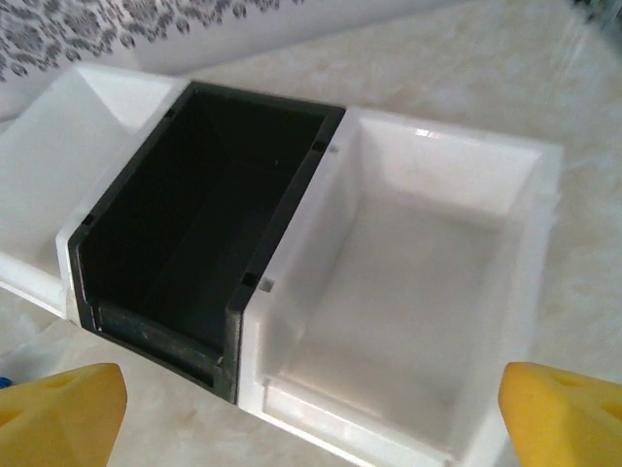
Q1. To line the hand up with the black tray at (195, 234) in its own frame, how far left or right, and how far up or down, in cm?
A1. left by 9.0 centimeters; down by 5.6 centimeters

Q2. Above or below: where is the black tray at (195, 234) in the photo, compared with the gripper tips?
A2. above

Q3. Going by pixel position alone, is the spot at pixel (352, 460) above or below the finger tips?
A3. below

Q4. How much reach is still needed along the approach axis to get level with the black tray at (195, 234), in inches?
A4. 8.0 inches

